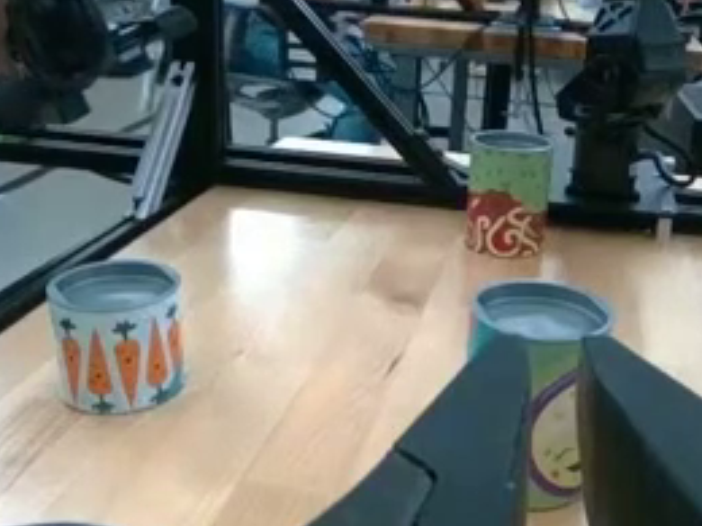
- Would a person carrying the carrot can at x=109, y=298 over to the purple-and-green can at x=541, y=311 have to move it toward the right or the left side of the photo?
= right
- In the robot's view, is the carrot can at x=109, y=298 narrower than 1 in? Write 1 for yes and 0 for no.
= 0
